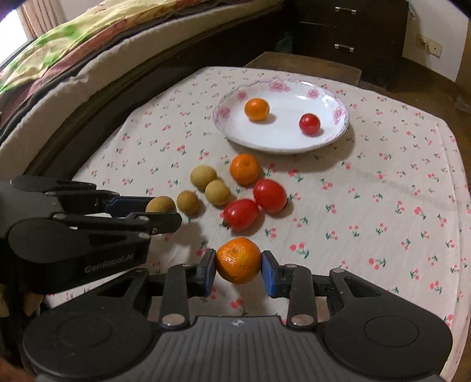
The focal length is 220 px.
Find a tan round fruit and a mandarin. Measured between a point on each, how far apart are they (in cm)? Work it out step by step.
Tan round fruit: at (203, 174), depth ≈ 23.9 cm
Mandarin: at (239, 257), depth ≈ 13.4 cm
Difference in the image plane ≈ 7.7 cm
Depth difference = 23.9 - 13.4 = 10.5 cm
Total distance = sqrt(difference in the image plane^2 + depth difference^2) = sqrt(7.7^2 + 10.5^2) = 13.0 cm
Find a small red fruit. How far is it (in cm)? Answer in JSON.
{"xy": [309, 124], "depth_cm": 25.6}
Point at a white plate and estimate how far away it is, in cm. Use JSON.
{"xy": [290, 98], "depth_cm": 31.9}
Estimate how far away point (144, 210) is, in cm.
19.5
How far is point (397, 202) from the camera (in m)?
0.20
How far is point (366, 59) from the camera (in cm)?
71.3
